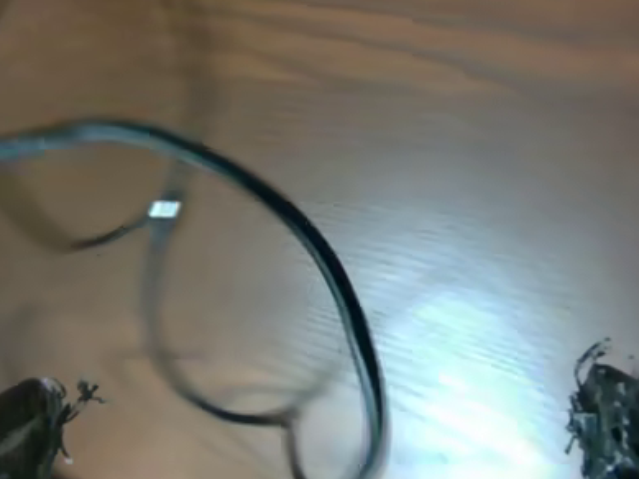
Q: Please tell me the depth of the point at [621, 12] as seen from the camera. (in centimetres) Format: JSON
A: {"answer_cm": 20.2}
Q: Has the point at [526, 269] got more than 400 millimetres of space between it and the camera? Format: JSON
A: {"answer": false}
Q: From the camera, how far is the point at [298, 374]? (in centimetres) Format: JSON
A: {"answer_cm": 32.4}
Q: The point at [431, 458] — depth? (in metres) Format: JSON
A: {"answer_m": 0.296}
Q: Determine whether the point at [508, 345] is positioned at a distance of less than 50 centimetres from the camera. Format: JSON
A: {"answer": true}
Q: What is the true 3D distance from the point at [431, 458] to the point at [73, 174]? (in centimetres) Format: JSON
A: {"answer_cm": 29.7}
